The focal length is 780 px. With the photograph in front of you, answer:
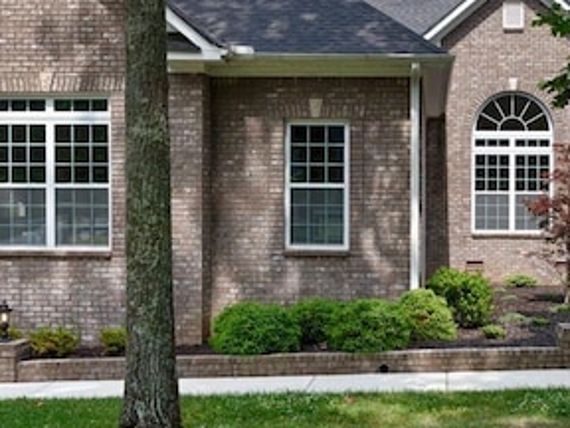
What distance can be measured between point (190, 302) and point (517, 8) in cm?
999

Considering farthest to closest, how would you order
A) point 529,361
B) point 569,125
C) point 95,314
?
point 569,125 > point 95,314 > point 529,361

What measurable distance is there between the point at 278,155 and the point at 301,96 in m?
0.92

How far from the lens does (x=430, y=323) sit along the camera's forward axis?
10218 mm

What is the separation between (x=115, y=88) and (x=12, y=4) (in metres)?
1.76

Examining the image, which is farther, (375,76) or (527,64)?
(527,64)

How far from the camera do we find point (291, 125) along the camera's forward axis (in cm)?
1145

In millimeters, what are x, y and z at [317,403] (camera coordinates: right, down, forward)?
(340, 1835, 7906)

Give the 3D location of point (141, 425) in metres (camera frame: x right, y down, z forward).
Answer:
(-1.00, 1.50, 6.00)

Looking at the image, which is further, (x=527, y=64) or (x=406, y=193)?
(x=527, y=64)

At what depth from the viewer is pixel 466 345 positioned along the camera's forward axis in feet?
32.9

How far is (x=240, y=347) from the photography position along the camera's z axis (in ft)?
32.2

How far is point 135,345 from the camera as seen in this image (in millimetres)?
6023

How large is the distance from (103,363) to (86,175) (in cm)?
265

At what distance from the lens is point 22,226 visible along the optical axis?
11.2 m

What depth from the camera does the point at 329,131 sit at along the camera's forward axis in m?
11.4

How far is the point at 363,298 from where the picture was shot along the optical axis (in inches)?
444

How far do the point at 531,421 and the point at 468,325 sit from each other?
4264mm

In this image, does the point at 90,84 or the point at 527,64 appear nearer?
the point at 90,84

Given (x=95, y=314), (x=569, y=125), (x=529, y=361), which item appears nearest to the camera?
(x=529, y=361)

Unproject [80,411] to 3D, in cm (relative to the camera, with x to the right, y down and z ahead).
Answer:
(-193, 187, 811)

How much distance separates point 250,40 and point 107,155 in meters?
2.47

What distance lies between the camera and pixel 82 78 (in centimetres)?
1069
